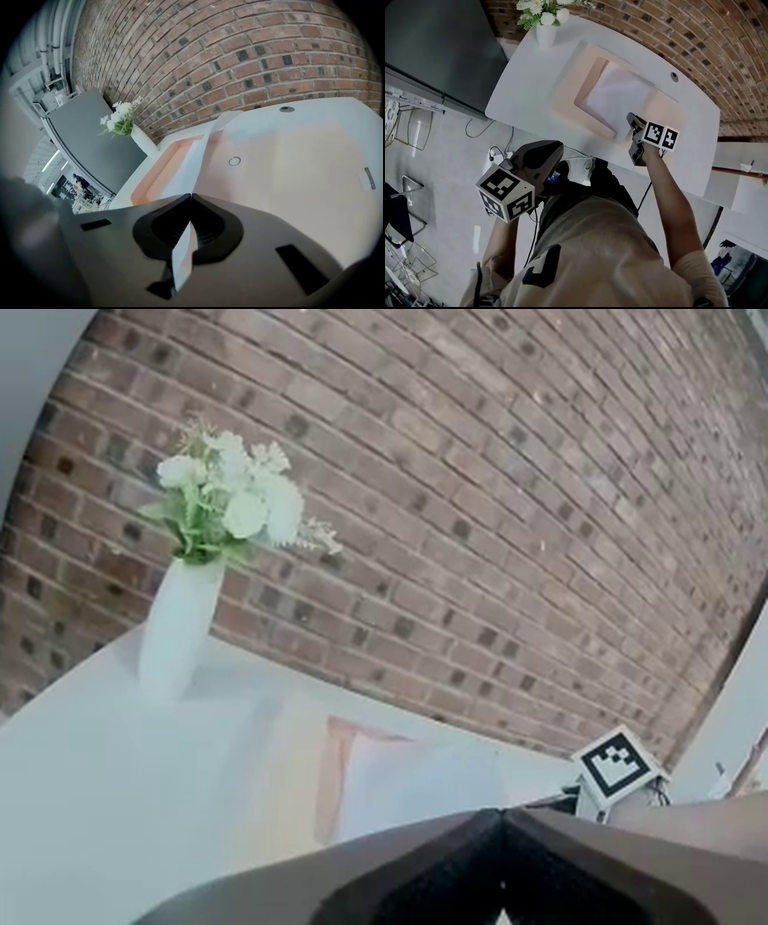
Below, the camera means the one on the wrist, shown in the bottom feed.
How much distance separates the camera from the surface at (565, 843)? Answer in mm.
68 millimetres
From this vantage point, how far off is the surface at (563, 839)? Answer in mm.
71 millimetres
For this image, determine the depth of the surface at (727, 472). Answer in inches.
29.4 inches
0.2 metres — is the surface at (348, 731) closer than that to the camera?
No
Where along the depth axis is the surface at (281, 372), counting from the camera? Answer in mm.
573 millimetres
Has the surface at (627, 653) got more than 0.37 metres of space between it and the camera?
Yes
